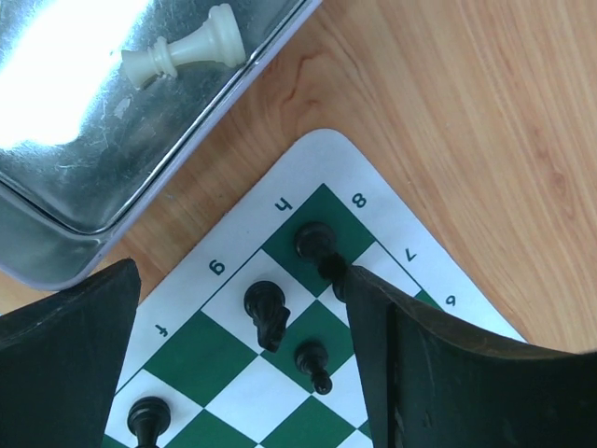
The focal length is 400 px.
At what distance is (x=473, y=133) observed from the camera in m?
0.180

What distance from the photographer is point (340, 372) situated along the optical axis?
0.651 ft

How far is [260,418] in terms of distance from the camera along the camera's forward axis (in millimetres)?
194

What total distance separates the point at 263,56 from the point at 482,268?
14.4 centimetres

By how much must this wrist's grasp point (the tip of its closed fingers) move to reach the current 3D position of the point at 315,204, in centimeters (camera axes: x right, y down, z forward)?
(2.9, -2.5, 2.0)

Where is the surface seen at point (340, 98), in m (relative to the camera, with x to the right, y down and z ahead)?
(0.016, -0.049, 0.158)

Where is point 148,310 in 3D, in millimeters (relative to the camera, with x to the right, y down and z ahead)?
(-63, 36, 161)

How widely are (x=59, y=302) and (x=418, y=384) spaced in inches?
3.46

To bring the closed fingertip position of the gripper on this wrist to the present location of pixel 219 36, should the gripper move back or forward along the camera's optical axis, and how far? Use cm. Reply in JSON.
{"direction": "back", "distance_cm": 2.5}

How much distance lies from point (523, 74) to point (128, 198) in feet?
0.558

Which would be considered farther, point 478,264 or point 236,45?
point 478,264

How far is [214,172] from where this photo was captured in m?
0.153

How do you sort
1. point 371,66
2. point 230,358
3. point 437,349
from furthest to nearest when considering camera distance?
point 230,358 → point 371,66 → point 437,349

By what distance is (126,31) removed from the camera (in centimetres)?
12.8

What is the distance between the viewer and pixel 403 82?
0.537ft

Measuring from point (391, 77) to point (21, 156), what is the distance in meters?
0.141

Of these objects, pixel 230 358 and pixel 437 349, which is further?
pixel 230 358

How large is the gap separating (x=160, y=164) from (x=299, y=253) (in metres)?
0.067

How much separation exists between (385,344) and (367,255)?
81 millimetres

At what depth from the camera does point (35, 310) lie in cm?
9.1

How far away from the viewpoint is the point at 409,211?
7.16 inches

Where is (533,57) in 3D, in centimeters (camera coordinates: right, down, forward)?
(9.7, -7.0, 17.6)

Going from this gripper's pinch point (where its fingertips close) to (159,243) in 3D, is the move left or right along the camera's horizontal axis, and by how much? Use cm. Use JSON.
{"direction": "left", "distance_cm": 3.4}

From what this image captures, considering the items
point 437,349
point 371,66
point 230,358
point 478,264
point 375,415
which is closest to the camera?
point 437,349

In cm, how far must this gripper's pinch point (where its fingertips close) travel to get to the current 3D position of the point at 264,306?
2.3

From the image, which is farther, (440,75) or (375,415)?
(440,75)

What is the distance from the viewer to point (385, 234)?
0.598 feet
